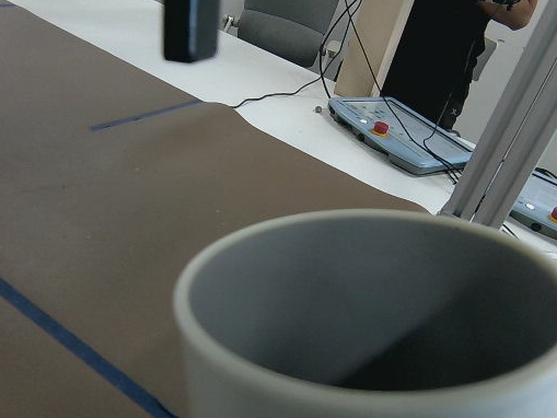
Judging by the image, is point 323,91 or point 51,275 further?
point 323,91

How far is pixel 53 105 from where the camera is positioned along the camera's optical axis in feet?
1.965

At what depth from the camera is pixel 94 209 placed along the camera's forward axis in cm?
45.5

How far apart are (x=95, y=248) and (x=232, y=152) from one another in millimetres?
244

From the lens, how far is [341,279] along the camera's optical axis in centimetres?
13.9

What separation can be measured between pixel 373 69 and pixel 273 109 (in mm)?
305

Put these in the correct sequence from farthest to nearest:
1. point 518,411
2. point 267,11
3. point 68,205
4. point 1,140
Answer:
point 267,11
point 1,140
point 68,205
point 518,411

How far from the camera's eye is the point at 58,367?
0.316 m

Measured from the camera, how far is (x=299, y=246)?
13.5cm

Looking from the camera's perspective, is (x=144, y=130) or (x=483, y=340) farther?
(x=144, y=130)

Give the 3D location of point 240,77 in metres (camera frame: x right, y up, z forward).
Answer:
(-0.089, 0.308, 1.178)

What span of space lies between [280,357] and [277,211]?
392 mm

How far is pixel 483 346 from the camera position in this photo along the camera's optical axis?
0.417ft

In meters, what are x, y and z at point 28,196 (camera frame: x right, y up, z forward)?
(-0.215, 0.011, 0.448)

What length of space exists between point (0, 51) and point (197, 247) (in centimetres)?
45.7

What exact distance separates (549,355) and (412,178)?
0.866 metres

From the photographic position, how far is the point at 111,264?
1.322 ft

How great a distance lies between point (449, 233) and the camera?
0.417ft

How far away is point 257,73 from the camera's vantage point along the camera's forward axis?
4.025 ft

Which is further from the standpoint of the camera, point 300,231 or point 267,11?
point 267,11

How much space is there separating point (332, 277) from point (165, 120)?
54.3cm

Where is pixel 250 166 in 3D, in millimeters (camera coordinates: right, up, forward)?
(-33, 50, 595)

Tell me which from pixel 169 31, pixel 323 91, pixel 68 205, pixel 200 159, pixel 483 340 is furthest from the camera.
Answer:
pixel 323 91
